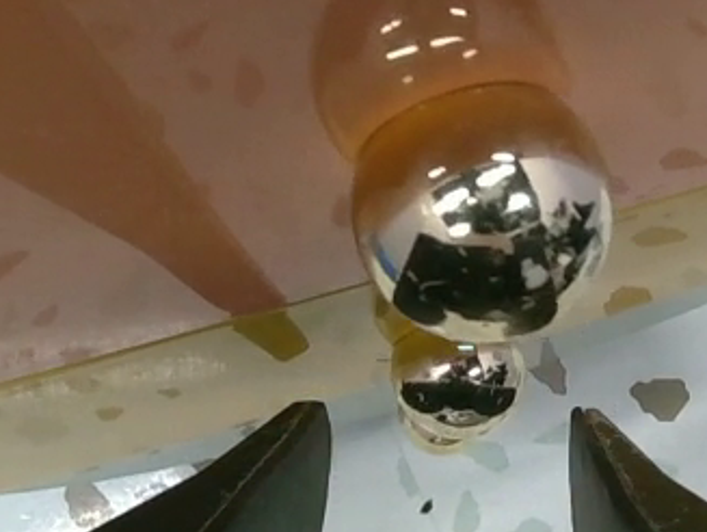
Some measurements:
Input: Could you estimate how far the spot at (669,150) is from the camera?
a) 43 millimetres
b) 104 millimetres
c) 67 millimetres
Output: b
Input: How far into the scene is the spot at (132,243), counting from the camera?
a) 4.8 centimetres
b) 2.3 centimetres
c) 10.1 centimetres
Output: c
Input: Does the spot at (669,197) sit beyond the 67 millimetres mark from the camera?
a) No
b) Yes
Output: b
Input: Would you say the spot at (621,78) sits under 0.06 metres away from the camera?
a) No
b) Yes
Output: a
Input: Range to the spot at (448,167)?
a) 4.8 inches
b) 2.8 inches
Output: b
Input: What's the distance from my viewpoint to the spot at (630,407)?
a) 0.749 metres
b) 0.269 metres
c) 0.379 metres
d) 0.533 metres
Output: b
